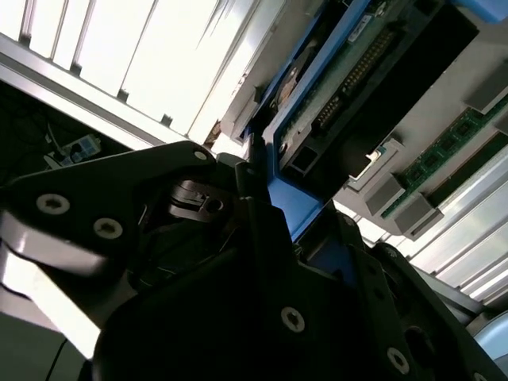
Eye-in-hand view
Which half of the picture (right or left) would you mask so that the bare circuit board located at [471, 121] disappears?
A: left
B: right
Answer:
B
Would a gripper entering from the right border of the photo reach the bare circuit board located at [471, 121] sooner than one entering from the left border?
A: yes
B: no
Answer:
A
